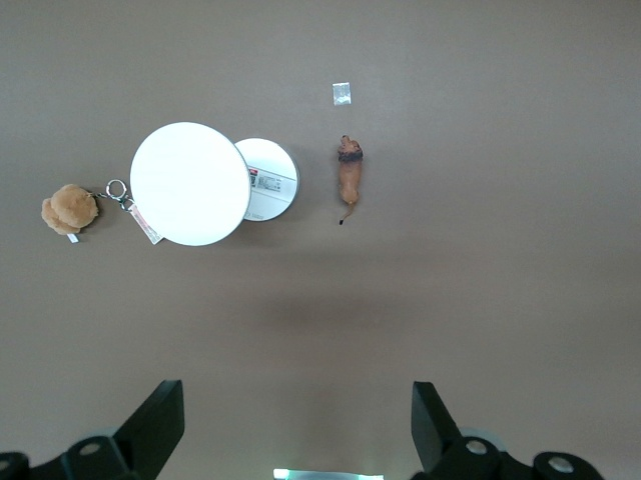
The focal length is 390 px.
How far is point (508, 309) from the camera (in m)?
0.615
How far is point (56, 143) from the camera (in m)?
0.582
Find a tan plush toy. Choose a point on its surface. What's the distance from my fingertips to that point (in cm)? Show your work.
Where the fingertips would meet: at (299, 390), depth ≈ 16.4 cm
Tan plush toy: at (70, 210), depth ≈ 56.1 cm
Ahead = object depth − fingertip depth = 56.1 − 16.4 = 39.7 cm
Right of the fingertips ≈ -35.8 cm
Down from the fingertips ≈ -11.2 cm
Straight-line distance = √(ahead² + right² + down²) = √(39.7² + (-35.8)² + (-11.2)²) = 54.6 cm
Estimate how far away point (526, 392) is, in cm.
64.4
